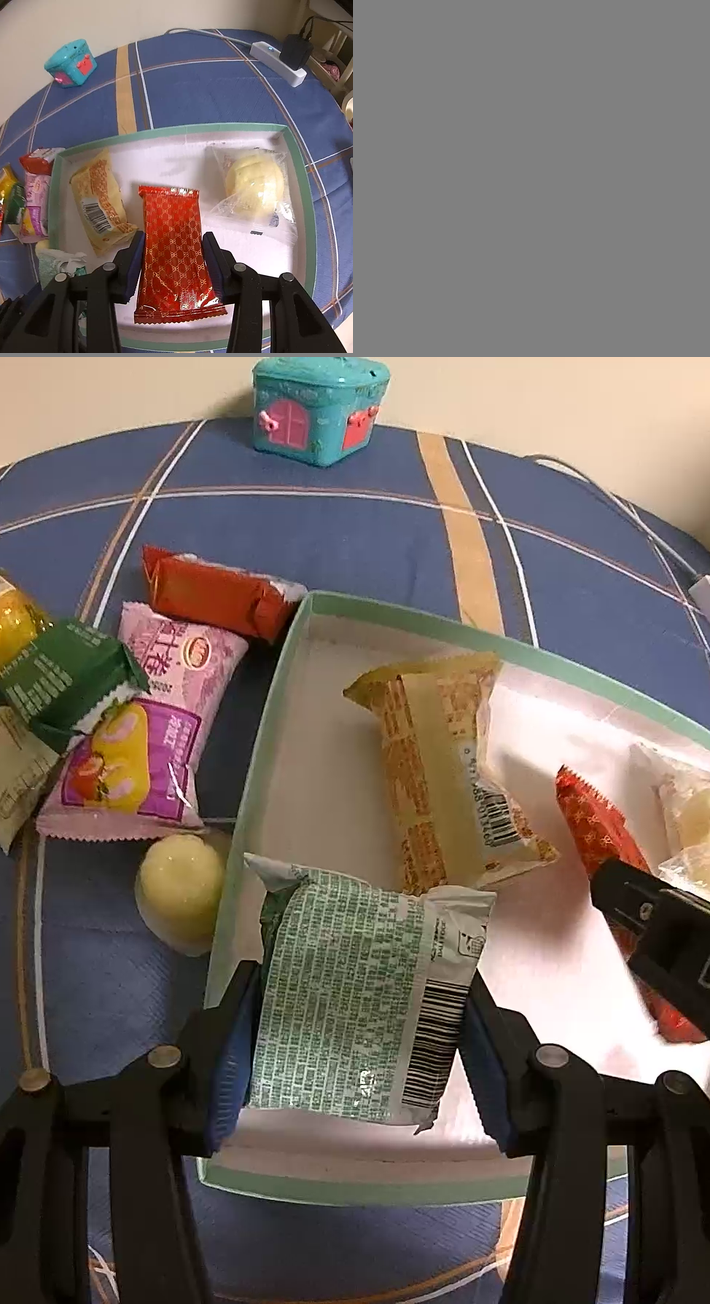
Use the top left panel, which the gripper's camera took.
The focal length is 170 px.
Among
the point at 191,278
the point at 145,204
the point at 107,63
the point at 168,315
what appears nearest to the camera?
the point at 168,315

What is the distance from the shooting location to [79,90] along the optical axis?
254 millimetres

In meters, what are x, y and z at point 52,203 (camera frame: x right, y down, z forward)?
(-0.151, 0.030, 0.159)

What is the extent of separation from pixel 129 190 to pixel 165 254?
93mm

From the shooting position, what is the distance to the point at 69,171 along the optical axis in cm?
19.2

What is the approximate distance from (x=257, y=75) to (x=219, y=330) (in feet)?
1.222

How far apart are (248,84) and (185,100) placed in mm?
112

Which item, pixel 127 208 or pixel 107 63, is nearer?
pixel 127 208

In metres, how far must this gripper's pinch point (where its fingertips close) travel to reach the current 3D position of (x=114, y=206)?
0.063

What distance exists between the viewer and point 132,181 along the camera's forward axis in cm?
18.3

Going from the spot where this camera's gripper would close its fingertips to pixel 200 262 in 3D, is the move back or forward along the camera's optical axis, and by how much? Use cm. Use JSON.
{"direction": "back", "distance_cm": 1.8}

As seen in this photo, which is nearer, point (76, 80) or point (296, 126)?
point (296, 126)

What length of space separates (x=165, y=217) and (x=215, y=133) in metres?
0.106

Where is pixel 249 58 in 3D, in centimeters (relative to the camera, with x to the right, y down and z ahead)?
(14.4, -23.6, 24.5)

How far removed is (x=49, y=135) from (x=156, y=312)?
0.993 feet

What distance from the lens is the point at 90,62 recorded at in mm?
248

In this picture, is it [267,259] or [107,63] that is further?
[107,63]

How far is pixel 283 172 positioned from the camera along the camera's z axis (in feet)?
0.410

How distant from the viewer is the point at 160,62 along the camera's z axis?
24.9 cm

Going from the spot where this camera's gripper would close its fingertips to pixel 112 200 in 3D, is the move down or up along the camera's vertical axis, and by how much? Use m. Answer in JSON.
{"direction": "up", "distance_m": 0.026}

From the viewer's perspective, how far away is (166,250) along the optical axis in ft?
0.362

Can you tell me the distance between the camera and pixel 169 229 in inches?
4.79

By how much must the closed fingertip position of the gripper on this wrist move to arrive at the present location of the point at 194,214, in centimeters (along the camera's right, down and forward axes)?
(1.8, -1.6, 1.1)

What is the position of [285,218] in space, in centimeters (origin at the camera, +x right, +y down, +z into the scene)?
(12.2, 4.4, 15.4)

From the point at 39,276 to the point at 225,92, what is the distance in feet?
1.030

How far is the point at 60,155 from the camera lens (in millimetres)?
179

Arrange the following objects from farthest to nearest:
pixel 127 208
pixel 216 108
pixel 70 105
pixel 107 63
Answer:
pixel 107 63
pixel 70 105
pixel 216 108
pixel 127 208
